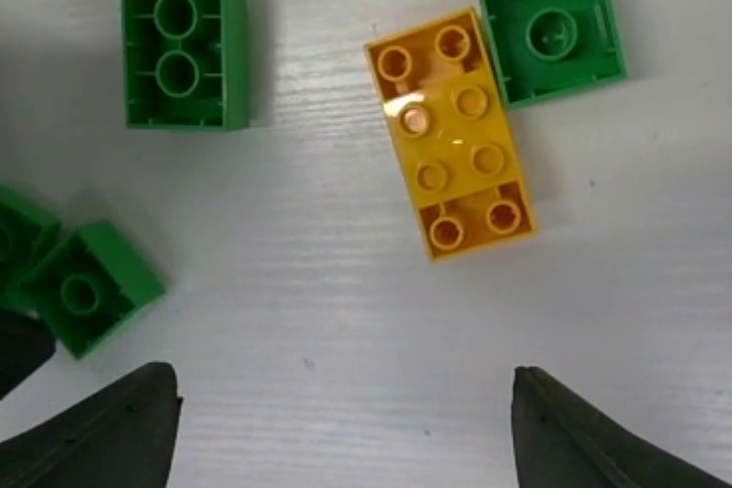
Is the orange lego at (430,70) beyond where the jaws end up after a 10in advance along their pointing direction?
No.
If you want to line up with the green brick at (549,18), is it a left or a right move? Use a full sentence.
The lateral correction needed for the green brick at (549,18) is to the right.
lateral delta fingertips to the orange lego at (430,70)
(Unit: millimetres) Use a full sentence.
Relative to the jaws, the side-to-side position of the orange lego at (430,70) is 21mm to the right.
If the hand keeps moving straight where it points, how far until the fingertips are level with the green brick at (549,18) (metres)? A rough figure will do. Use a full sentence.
The fingertips would come level with the green brick at (549,18) after a forward move of 0.10m.
